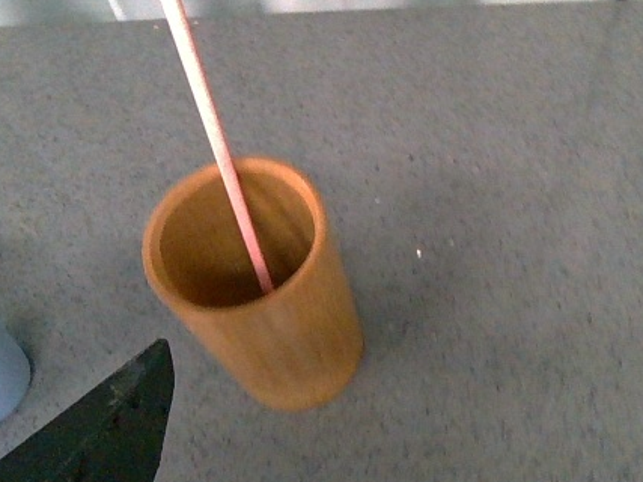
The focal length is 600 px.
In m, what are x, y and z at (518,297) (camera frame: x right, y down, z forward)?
(0.121, 0.034, 0.361)

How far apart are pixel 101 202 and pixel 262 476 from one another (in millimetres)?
241

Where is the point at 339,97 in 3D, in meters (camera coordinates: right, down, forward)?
(0.015, -0.115, 0.477)

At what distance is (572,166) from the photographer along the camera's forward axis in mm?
405

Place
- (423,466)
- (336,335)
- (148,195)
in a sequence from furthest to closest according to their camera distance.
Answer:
(148,195)
(423,466)
(336,335)

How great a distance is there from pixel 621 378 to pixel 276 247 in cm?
20.4

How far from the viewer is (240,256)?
0.32 meters

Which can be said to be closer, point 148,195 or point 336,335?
point 336,335

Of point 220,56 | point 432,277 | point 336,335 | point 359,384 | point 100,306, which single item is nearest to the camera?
point 336,335

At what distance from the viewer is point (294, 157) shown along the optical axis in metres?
0.45

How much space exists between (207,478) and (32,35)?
0.47m

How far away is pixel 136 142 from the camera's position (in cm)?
48.6

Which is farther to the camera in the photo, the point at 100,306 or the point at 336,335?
the point at 100,306

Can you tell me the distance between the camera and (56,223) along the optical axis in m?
0.45

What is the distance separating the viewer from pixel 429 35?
0.50 meters

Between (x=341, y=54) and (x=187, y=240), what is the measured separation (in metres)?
0.28

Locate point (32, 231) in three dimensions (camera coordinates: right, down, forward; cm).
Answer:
(-21.3, -0.8, 45.4)

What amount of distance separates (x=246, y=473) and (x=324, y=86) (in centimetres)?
29.8

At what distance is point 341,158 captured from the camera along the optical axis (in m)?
0.44

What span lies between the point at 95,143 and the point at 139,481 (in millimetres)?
446

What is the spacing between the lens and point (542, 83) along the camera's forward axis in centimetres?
45.1

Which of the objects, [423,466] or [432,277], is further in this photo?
[432,277]

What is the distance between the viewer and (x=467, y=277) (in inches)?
14.71
